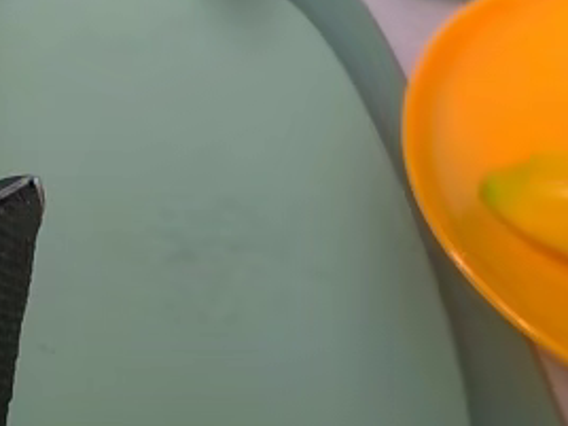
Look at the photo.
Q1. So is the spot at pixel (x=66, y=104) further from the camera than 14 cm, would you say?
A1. yes

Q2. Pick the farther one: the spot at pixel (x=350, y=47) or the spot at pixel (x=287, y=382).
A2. spot at pixel (x=350, y=47)

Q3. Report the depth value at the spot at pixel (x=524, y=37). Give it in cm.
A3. 29.9

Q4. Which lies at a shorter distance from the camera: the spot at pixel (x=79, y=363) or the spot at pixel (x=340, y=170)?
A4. spot at pixel (x=79, y=363)

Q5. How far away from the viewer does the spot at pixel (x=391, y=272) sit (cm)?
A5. 24.3

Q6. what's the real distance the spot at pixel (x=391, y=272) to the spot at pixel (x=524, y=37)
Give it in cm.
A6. 11.2

